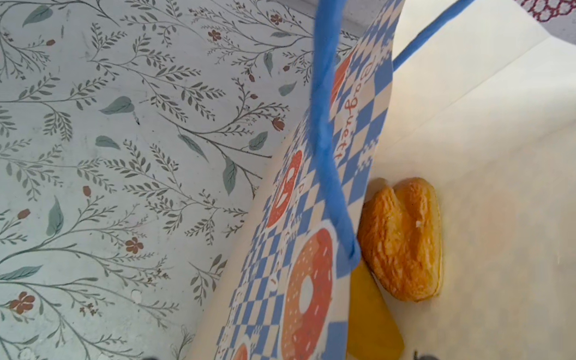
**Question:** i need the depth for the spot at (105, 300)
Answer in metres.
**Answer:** 0.321 m.

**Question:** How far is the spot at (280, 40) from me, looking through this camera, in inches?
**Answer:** 18.8 in.

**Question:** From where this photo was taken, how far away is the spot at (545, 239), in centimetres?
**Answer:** 22.2 cm.

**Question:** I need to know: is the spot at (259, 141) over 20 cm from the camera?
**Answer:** Yes.

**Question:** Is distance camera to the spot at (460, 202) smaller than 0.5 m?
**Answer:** Yes.

